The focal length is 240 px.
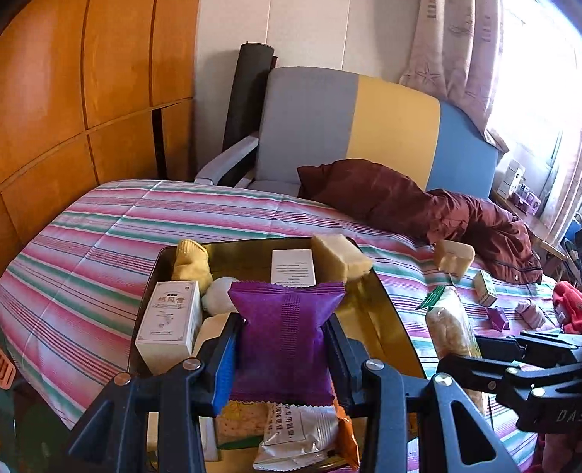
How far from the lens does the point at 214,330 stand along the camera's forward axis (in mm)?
201

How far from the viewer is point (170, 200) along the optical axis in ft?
1.577

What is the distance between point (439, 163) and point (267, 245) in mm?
919

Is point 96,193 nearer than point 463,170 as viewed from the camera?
Yes

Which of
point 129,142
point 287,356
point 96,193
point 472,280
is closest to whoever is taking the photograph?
point 287,356

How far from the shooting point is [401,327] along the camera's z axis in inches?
8.78

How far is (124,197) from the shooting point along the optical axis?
0.484 metres

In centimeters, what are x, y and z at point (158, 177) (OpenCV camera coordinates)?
(-65.6, -30.7, 103.6)

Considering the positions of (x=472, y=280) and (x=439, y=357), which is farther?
(x=472, y=280)

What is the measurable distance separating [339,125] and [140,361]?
0.975 m

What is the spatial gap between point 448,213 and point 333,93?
0.721m

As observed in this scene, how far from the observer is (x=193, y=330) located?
202 millimetres

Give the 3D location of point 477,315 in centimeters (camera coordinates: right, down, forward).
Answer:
(33.1, 12.9, 30.6)

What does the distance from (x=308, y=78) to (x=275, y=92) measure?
0.151m

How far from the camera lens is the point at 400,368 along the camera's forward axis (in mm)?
211

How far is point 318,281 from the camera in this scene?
1.027 feet

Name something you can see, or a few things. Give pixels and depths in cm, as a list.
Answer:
- white box [169, 318]: 19.5 cm
- tan block [340, 256]: 28.2 cm
- gold tray [249, 243]: 31.9 cm
- purple snack packet [284, 357]: 9.3 cm
- maroon jacket [403, 195]: 42.1 cm
- yellow sock [191, 256]: 27.1 cm

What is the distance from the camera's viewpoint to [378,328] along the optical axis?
0.879 ft
